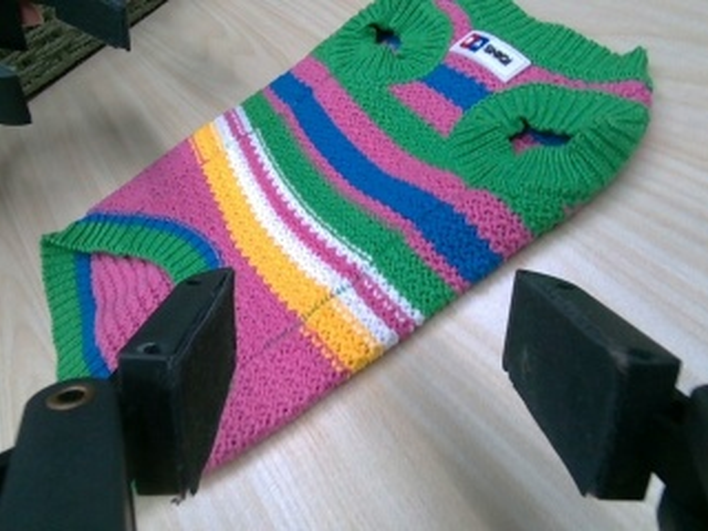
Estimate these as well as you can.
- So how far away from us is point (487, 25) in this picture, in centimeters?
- 22.5 cm
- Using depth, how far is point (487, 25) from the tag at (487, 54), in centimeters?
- 2.4 cm
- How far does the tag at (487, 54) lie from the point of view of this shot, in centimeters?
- 21.1 cm
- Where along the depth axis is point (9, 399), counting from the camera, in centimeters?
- 20.7 cm
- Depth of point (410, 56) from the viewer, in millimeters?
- 232 mm
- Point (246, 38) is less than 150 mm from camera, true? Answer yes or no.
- no
